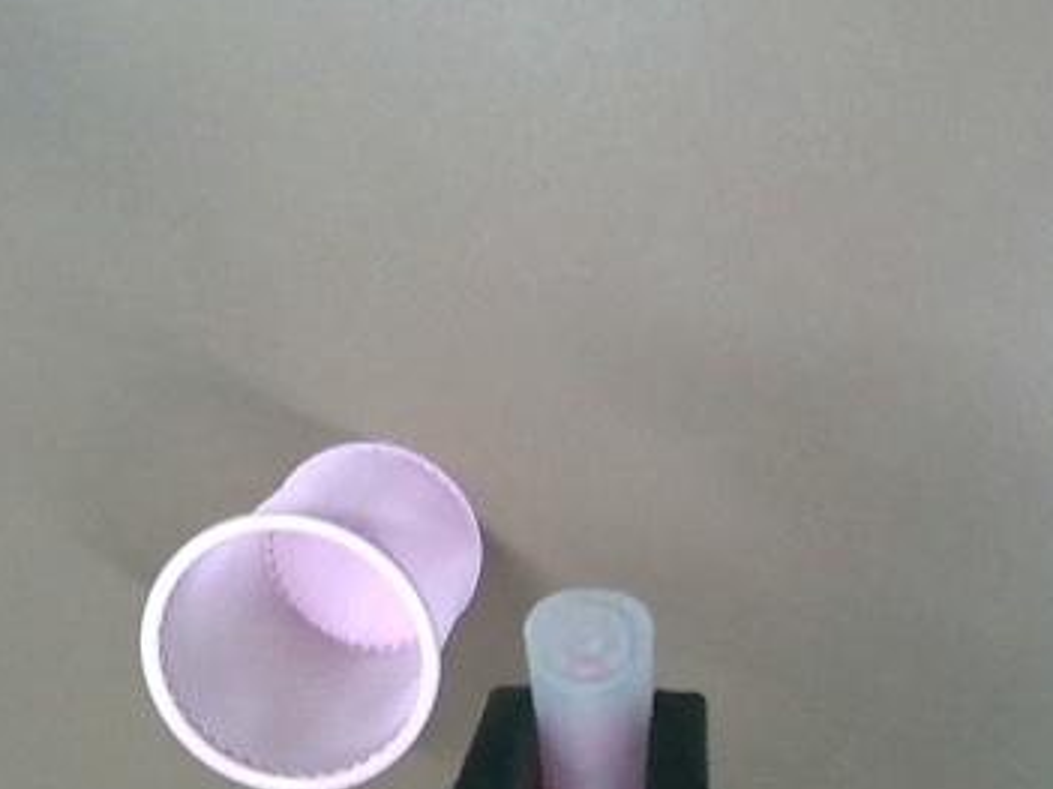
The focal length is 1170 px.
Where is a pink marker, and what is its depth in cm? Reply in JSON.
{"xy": [586, 640], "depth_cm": 14.1}
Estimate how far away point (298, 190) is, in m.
0.413
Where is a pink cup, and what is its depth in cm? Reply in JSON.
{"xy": [301, 619], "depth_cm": 43.4}
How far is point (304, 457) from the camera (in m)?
0.432
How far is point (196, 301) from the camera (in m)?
0.422
